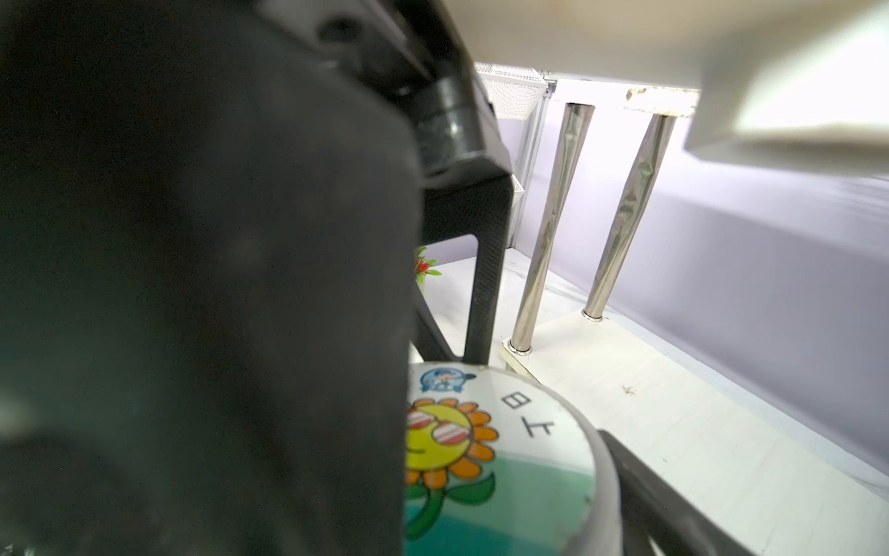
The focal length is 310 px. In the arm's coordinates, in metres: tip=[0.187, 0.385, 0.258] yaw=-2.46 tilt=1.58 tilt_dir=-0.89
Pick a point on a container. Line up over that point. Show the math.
Container: at (495, 457)
Spot straight below the gripper: (441, 449)
Gap right in the picture: about 0.010 m
Gap up in the picture: about -0.017 m
Picture right, in the arm's axes = (cos(yaw), sin(yaw)) = (cos(-2.46), sin(-2.46)) = (-0.777, -0.630)
Picture up, in the arm's axes = (-sin(yaw), cos(yaw)) = (0.630, -0.777)
Move = gap right * picture right + gap up * picture up = 0.010 * (-0.777, -0.630) + (-0.017) * (0.630, -0.777) = (-0.018, 0.007) m
Goal = tip + move = (0.187, 0.385) + (-0.018, 0.007) = (0.169, 0.392) m
Distance to move = sqrt((-0.018)^2 + 0.007^2) = 0.019 m
Lined up before the move (within 0.02 m)? 0.019 < 0.02, so yes
